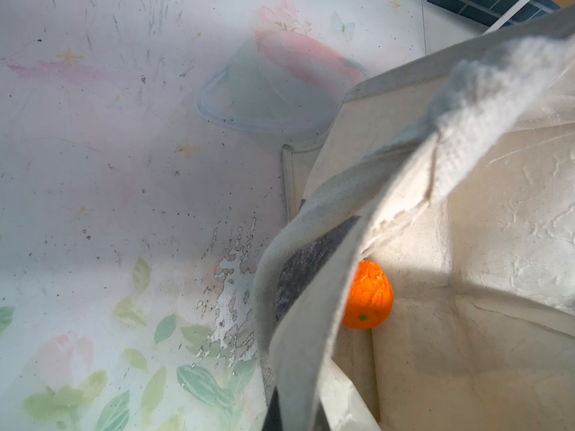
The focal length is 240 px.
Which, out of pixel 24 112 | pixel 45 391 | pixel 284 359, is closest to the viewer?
pixel 284 359

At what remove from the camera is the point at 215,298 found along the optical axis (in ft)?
0.82

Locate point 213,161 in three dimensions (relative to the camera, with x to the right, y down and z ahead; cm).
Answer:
(-8.4, -5.6, 28.2)

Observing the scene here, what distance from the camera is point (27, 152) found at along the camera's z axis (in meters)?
0.23

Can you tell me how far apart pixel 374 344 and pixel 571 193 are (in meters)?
0.23

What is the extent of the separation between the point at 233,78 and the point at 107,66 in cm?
13.0

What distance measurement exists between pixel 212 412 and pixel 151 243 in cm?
16.4

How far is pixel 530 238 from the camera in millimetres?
233

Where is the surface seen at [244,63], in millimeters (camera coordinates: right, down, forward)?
(-55, -183, 325)

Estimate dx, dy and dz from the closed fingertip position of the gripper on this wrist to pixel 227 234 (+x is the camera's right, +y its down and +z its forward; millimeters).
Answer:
(-68, -36, 177)

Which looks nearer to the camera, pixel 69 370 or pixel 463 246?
pixel 69 370

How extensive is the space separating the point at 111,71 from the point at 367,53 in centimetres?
36.7

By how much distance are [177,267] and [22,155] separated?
0.527 feet

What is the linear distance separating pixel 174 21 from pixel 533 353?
1.680 feet

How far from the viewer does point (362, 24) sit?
42.5 cm

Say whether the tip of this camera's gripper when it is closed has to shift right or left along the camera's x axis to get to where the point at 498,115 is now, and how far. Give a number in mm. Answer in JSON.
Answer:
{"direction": "right", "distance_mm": 46}

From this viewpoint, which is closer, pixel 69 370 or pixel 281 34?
pixel 69 370

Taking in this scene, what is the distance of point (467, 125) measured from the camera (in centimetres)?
5.2

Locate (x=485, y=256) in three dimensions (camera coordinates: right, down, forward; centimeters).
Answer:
(21.9, 4.3, 25.6)

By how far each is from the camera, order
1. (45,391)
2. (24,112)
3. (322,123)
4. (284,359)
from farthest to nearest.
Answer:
(322,123)
(24,112)
(45,391)
(284,359)

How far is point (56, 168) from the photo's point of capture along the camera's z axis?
232 millimetres

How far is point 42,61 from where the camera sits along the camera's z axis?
0.817 ft

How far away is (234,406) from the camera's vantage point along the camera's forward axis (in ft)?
0.76

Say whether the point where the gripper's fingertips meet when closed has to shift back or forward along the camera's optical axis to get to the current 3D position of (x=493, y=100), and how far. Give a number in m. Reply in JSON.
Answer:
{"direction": "back", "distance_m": 0.039}

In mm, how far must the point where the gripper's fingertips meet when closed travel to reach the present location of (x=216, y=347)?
178

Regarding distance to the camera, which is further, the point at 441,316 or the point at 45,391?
the point at 441,316

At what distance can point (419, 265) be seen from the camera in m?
0.28
